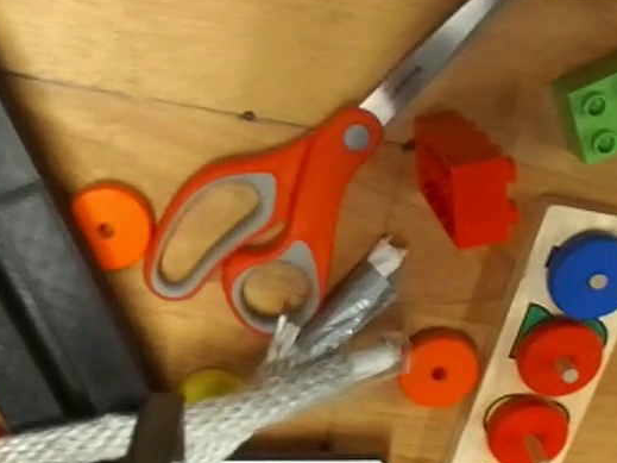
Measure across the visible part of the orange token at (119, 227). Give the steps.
True size ≈ 3.5 cm
Edge pixels: (97, 185), (137, 260)
Size in the image = sqrt((137 - 97)^2 + (260 - 185)^2) = 85 px
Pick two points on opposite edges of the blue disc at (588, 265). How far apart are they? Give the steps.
True size ≈ 3.7 cm
Edge pixels: (574, 237), (611, 312)
Size in the image = sqrt((611 - 574)^2 + (312 - 237)^2) = 84 px
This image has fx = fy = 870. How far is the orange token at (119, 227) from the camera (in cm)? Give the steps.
Depth = focal length * true size / size in the image = 870 * 3.5 / 85 = 35.8 cm
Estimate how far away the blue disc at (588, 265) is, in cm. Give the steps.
Depth = focal length * true size / size in the image = 870 * 3.7 / 84 = 38.3 cm
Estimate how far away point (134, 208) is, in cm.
35.3
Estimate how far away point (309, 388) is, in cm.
36.0
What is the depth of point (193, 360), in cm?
39.5
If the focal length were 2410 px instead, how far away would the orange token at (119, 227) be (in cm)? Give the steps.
Depth = focal length * true size / size in the image = 2410 * 3.5 / 85 = 99.2 cm
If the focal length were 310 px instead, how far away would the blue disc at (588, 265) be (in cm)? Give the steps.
Depth = focal length * true size / size in the image = 310 * 3.7 / 84 = 13.7 cm
